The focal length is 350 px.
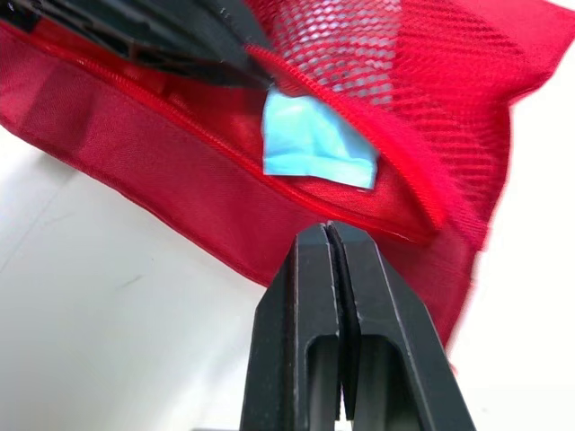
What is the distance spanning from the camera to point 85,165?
134 millimetres

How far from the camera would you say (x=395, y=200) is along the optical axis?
11.4 cm

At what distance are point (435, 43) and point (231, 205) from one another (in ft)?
0.337

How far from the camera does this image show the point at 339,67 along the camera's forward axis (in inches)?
4.98

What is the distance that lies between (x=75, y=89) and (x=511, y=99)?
0.176 meters

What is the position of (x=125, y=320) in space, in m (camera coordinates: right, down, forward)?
(-0.059, 0.038, 0.127)

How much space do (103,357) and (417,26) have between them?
0.567 feet

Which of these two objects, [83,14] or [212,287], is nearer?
[83,14]

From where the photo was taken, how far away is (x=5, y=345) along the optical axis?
0.391 feet

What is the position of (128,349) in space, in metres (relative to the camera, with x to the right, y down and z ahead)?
(-0.057, 0.047, 0.123)

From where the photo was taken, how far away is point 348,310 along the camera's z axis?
0.205ft

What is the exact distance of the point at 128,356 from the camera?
0.123 meters

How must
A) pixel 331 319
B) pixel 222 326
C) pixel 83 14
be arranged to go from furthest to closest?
1. pixel 222 326
2. pixel 83 14
3. pixel 331 319

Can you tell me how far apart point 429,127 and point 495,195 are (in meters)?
0.037

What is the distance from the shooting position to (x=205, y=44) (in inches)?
3.90

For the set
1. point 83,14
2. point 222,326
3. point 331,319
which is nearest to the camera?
point 331,319

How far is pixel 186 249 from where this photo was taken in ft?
0.441

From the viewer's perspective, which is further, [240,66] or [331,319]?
[240,66]

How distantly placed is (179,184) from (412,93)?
9.5cm

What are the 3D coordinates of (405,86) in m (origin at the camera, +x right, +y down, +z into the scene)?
(0.044, -0.049, 0.131)

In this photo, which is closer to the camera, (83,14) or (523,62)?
(83,14)

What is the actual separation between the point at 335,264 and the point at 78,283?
106 mm

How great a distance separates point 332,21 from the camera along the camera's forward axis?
0.431 feet
